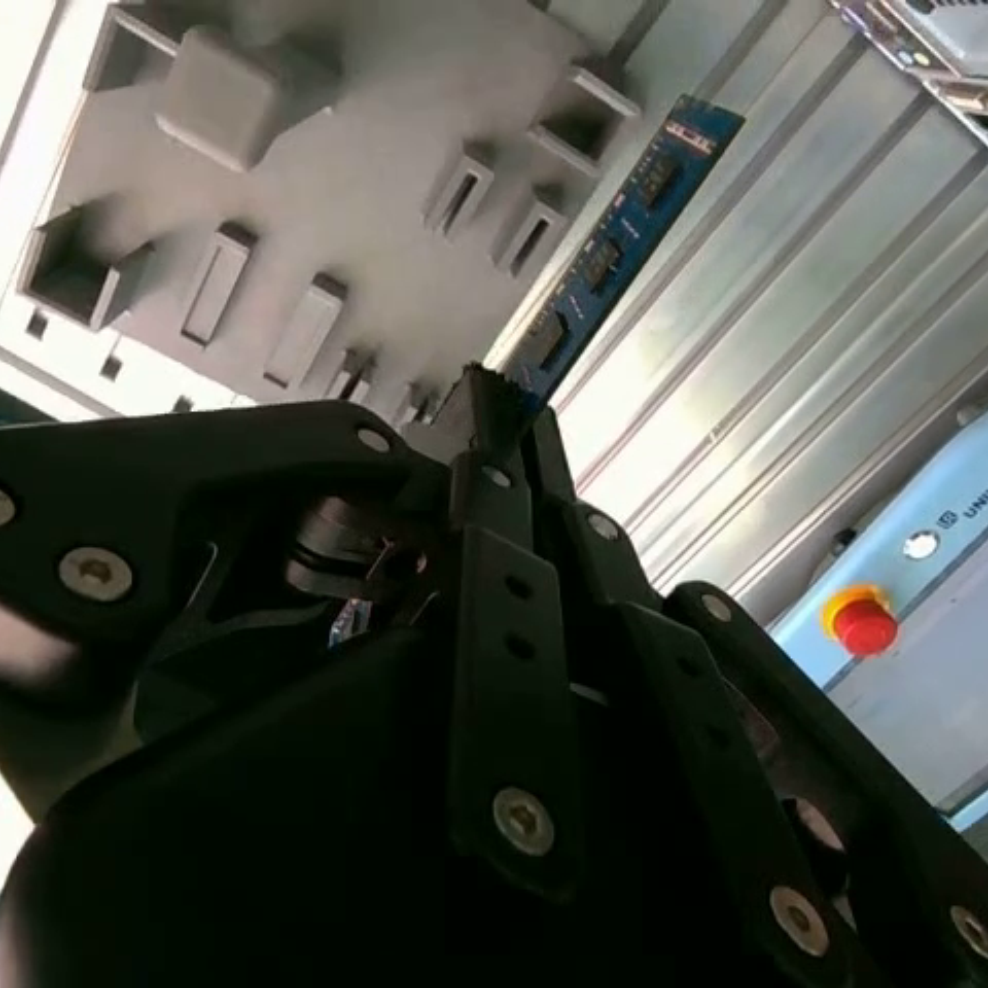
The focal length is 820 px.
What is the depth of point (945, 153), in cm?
35.3
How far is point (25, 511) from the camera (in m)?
0.078
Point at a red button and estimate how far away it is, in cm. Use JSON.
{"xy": [863, 626], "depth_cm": 41.5}
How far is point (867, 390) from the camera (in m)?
0.410
